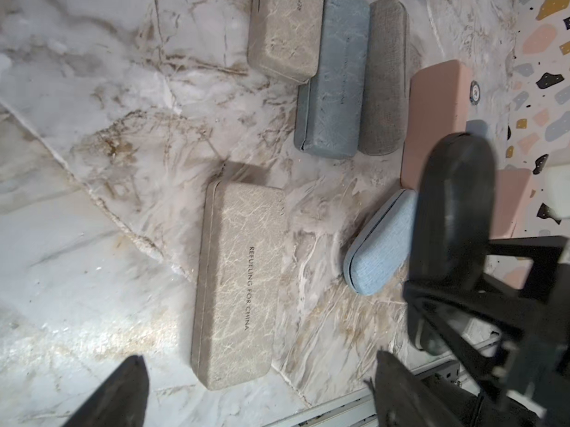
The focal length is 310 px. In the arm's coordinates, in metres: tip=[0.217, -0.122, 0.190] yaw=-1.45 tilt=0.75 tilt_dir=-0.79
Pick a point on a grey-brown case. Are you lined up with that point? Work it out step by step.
Grey-brown case: at (246, 225)
Spot straight below the gripper: (123, 256)
Offset right in the picture ≈ 0.088 m
Offset up in the picture ≈ 0.019 m
Picture right, in the arm's axes = (cos(yaw), sin(yaw)) = (cos(-1.45), sin(-1.45)) = (0.121, -0.993)
Picture up, in the arm's axes = (-sin(yaw), cos(yaw)) = (0.993, 0.121)
Move = offset right × picture right + offset up × picture up = 0.088 × (0.121, -0.993) + 0.019 × (0.993, 0.121) = (0.030, -0.085) m
New position = tip + move = (0.217, -0.122) + (0.030, -0.085) = (0.247, -0.207) m
Length of the move = √(0.030² + (-0.085)²) = 0.090 m
Lined up (within 0.02 m)? 0.090 ≥ 0.02, so no
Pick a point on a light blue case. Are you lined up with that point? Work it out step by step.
Light blue case: at (378, 252)
Spot straight below the gripper: (123, 256)
Offset right in the picture ≈ 0.267 m
Offset up in the picture ≈ -0.026 m
Picture right, in the arm's axes = (cos(yaw), sin(yaw)) = (cos(-1.45), sin(-1.45)) = (0.121, -0.993)
Picture up, in the arm's axes = (-sin(yaw), cos(yaw)) = (0.993, 0.121)
Move = offset right × picture right + offset up × picture up = 0.267 × (0.121, -0.993) + (-0.026) × (0.993, 0.121) = (0.006, -0.268) m
New position = tip + move = (0.217, -0.122) + (0.006, -0.268) = (0.223, -0.390) m
Length of the move = √(0.006² + (-0.268)²) = 0.268 m
Lined up (within 0.02 m)? 0.268 ≥ 0.02, so no
